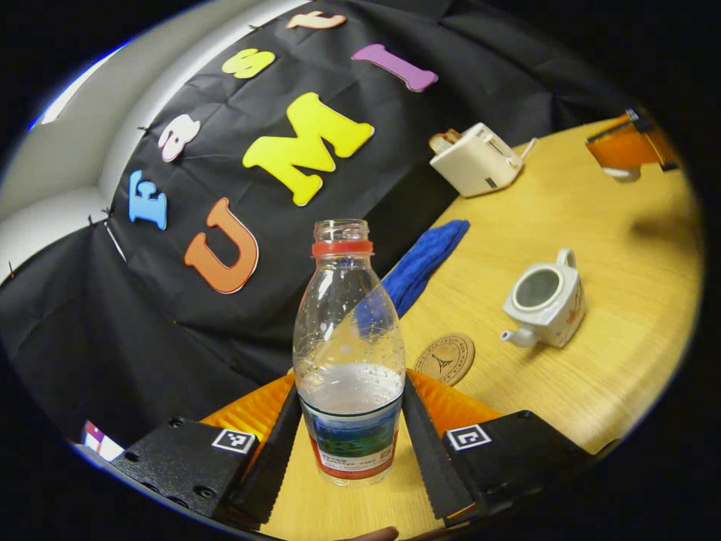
**How much farther into the scene does the point at (396, 234) lie than the point at (348, 412) in cm?**
~55.7 centimetres.

**How much farther into the scene does the point at (370, 108) lie than the point at (452, 358) in cm?**
~32.9 centimetres.

**How much farther into the scene does the point at (203, 243) lie than the point at (291, 409) in cm?**
~57.1 centimetres.

**Say whether the point at (298, 336) is located less than 6 centimetres from the camera that shot this. Reply YES or NO.**
NO.

**Could you work out the distance between the point at (396, 234) and the point at (203, 243) in cm?**
~61.7 centimetres.

**Could you tell me how far apart the point at (348, 412) and the point at (370, 108) really are in cm?**
~75.8 centimetres.

**What distance is there between the point at (291, 409) and the point at (452, 358) in cm?**
~17.8 centimetres.

